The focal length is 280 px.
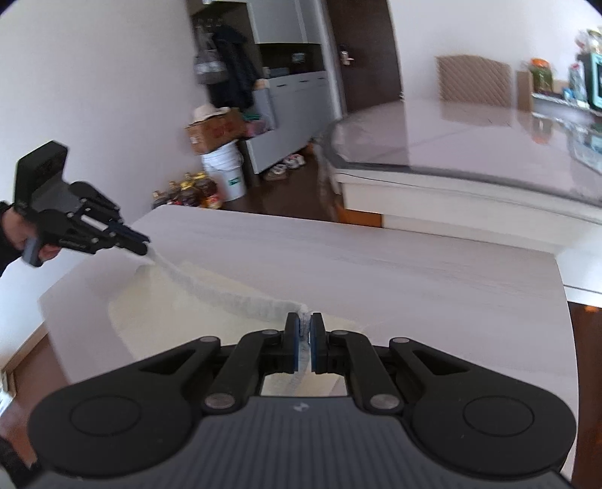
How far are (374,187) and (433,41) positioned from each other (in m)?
1.55

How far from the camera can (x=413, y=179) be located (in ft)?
0.93

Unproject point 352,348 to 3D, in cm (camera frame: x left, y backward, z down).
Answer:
(-1.6, -8.6, 3.0)

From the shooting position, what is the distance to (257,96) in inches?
86.29

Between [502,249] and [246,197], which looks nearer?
[502,249]

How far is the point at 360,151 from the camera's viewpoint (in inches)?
14.31

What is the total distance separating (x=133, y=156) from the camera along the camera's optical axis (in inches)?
64.71

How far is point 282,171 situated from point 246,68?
102.7 centimetres

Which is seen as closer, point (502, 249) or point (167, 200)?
point (502, 249)

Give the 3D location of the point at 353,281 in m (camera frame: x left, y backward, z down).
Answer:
(-0.056, -0.296, 0.028)

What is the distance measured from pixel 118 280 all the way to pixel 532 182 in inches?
23.32

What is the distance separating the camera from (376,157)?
33.4 centimetres

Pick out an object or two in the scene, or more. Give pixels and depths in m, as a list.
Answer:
- bucket (223,169): 2.082 m
- towel (180,301): 0.290 m

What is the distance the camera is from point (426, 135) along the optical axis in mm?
401

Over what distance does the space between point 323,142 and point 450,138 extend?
21.2 centimetres

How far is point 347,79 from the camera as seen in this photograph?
296.8 centimetres

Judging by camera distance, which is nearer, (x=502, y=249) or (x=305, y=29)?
(x=502, y=249)

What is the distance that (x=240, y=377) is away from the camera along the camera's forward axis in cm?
6.7
